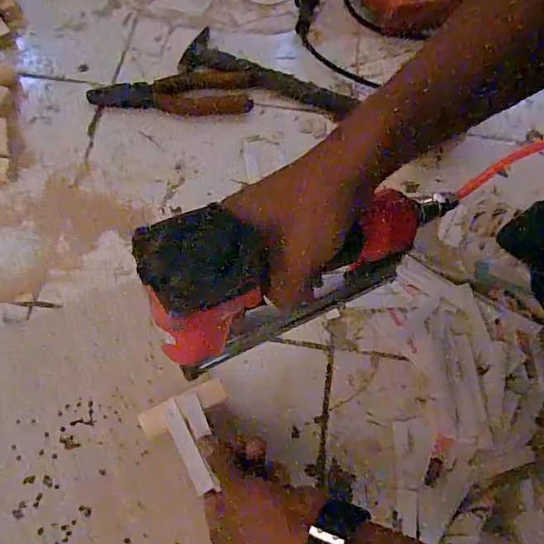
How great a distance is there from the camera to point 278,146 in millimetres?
568

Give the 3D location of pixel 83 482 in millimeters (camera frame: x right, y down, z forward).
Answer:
(-158, 176, 390)

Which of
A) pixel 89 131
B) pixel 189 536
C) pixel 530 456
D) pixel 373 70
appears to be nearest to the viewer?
pixel 189 536

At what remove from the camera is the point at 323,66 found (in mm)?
631

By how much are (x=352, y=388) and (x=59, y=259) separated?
32.5cm

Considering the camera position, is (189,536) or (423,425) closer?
(189,536)

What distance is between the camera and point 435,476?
41.7 centimetres

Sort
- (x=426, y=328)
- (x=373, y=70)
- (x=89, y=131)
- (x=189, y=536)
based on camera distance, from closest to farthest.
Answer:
(x=189, y=536) < (x=426, y=328) < (x=89, y=131) < (x=373, y=70)

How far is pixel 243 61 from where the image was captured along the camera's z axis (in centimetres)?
61.5

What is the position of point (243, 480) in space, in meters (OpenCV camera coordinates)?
(-0.024, 0.180, 0.406)

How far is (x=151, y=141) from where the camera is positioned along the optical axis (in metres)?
0.566

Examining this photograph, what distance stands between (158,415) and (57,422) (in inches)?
3.47

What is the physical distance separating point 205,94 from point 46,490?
1.507 feet

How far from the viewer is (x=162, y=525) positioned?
38.2 cm

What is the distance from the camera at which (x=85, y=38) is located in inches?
25.16

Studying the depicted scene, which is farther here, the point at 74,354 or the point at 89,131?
the point at 89,131

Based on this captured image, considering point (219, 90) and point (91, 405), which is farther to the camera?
point (219, 90)

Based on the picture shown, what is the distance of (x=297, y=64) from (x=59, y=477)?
0.537 meters

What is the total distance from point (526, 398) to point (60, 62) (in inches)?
25.88

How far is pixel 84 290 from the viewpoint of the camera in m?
0.481

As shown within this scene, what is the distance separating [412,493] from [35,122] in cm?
56.2

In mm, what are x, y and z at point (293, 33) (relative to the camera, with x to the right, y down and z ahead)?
(29, -318, 660)

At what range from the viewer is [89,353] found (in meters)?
0.444
